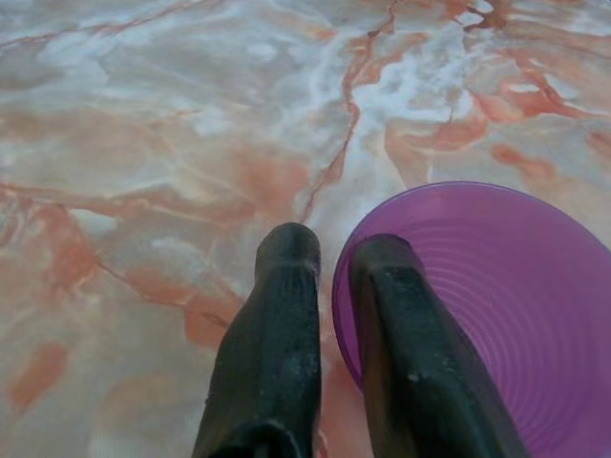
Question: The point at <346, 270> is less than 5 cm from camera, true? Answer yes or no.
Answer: No

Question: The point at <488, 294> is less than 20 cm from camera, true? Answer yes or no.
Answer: Yes

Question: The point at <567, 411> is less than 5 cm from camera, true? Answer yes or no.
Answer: No

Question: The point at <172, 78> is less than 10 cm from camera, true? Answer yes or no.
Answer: No

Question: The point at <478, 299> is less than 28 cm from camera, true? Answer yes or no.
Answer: Yes

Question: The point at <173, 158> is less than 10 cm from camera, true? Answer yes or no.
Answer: No

